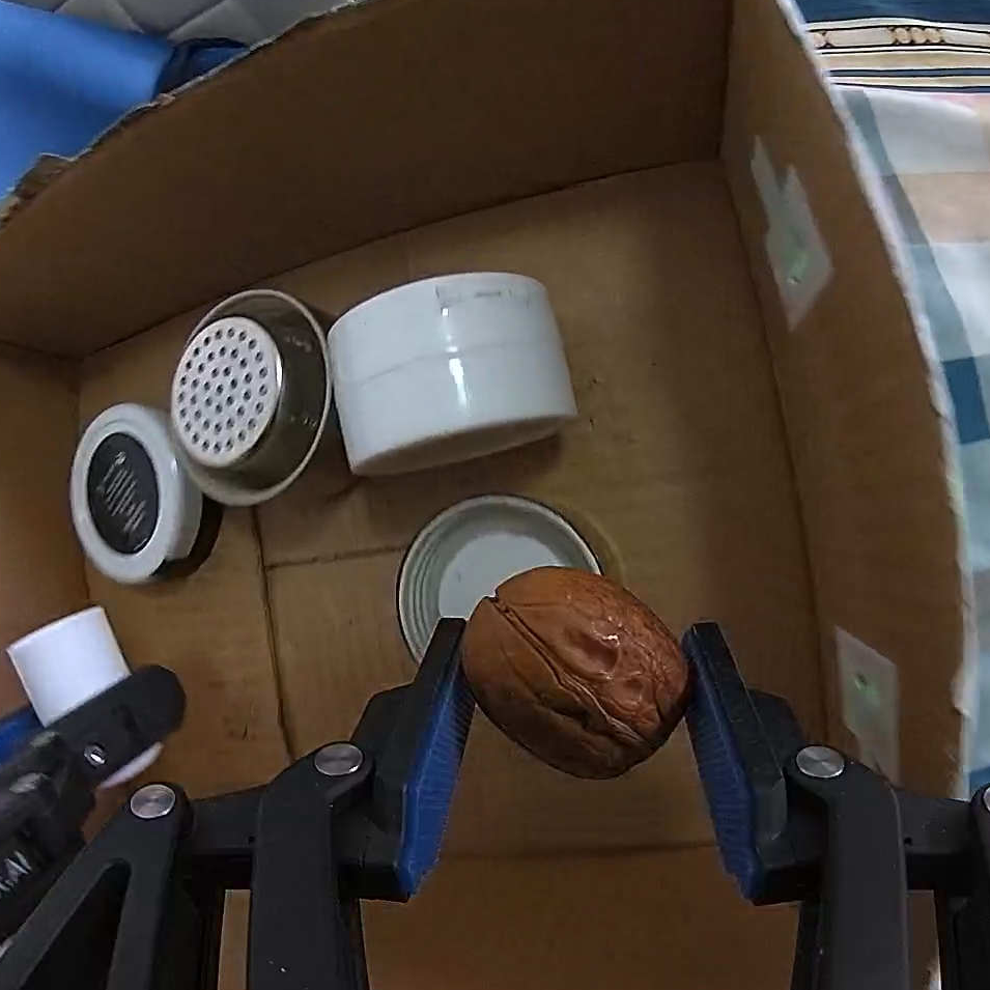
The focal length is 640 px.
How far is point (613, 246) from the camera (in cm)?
21.1
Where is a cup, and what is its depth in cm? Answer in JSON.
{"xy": [69, 662], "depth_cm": 11.8}
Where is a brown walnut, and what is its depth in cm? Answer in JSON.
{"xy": [577, 685], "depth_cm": 9.7}
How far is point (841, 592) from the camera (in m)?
0.160
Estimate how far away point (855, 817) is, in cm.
6.2
